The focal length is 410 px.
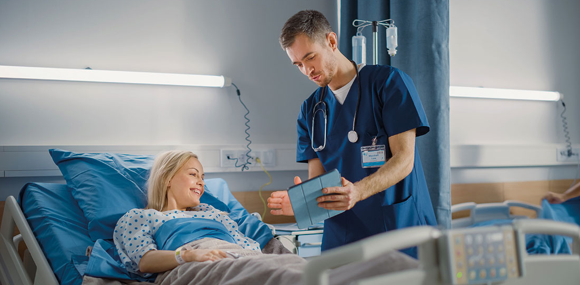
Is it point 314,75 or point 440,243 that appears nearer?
point 440,243

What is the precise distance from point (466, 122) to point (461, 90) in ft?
0.90

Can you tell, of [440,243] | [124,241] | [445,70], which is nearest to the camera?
[440,243]

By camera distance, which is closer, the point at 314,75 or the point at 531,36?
the point at 314,75

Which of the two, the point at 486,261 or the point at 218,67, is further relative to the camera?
the point at 218,67

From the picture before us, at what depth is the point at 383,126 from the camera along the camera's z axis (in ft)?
5.16

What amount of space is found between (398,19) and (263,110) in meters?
0.92

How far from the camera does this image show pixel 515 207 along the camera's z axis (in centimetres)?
298

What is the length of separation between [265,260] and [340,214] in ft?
1.90

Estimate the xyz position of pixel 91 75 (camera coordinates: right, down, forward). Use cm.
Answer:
(-98, -33, 204)

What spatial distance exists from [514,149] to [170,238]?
2567 mm

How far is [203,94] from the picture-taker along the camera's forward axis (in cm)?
234

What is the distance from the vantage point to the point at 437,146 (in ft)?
6.86

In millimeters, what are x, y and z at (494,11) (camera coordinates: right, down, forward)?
(1498, -958, 3034)

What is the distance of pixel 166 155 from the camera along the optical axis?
72.9 inches

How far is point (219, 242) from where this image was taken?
1.51 meters

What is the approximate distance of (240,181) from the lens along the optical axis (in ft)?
7.90

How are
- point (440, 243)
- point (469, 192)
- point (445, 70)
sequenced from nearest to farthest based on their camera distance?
point (440, 243), point (445, 70), point (469, 192)

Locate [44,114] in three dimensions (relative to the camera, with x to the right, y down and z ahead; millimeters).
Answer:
(-1229, -138, 2056)

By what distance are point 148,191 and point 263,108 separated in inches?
36.3

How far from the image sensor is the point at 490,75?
3.03m

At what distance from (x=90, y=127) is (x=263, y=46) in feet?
3.52

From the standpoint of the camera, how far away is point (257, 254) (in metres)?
1.51
